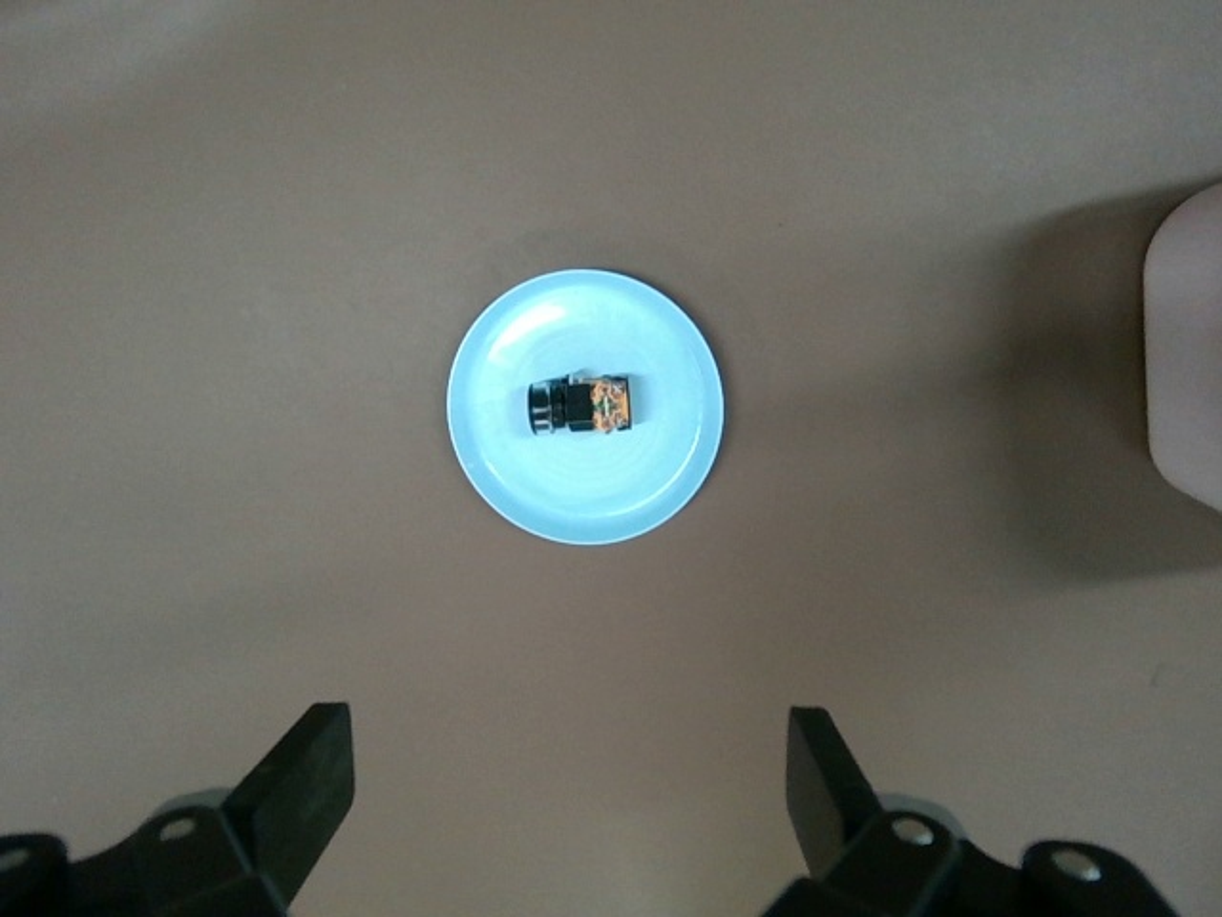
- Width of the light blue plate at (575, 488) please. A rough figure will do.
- about 18 centimeters
